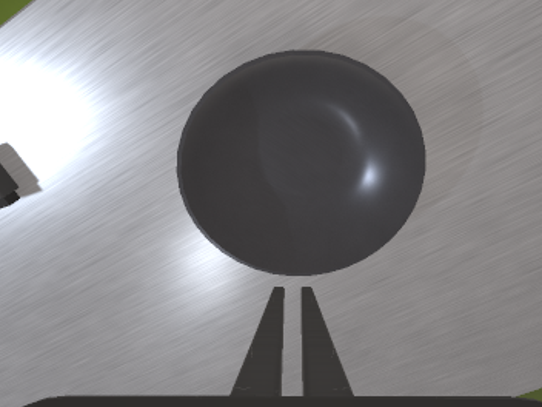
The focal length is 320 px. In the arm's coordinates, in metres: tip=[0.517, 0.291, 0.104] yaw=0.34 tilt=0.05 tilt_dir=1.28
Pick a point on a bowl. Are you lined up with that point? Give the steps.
Bowl: pixel (301, 162)
Where the gripper would land: (288, 156)
Error right in the picture ≈ 0.010 m
Error up in the picture ≈ -0.006 m
Picture right, in the arm's axes = (cos(yaw), sin(yaw)) = (cos(0.34), sin(0.34)) = (0.943, 0.333)
Picture up, in the arm's axes = (-sin(yaw), cos(yaw)) = (-0.333, 0.943)
Move = error right × picture right + error up × picture up = 0.010 × (0.943, 0.333) + (-0.006) × (-0.333, 0.943) = (0.011, -0.002) m
New position = tip + move = (0.517, 0.291) + (0.011, -0.002) = (0.528, 0.289) m
Distance to move = √(0.011² + (-0.002)²) = 0.011 m
Lined up (within 0.02 m)? 0.011 < 0.02, so yes
